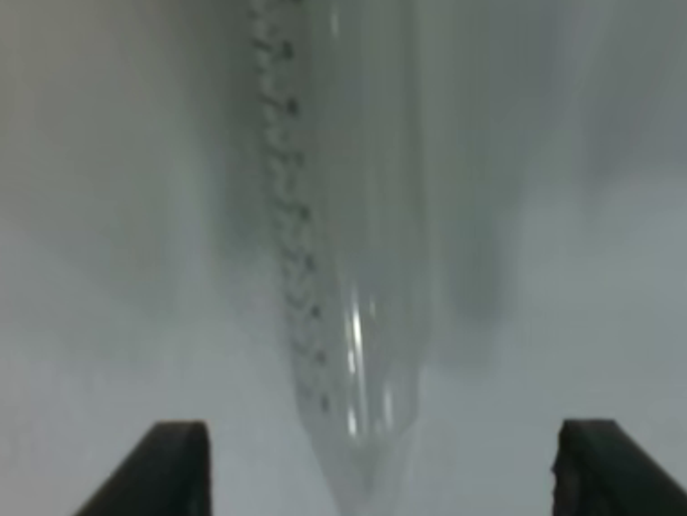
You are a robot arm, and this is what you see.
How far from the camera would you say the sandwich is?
Can't see any sandwich.
Quick sanity check: the test tube more than 6 cm out from the camera? Return a boolean.
True
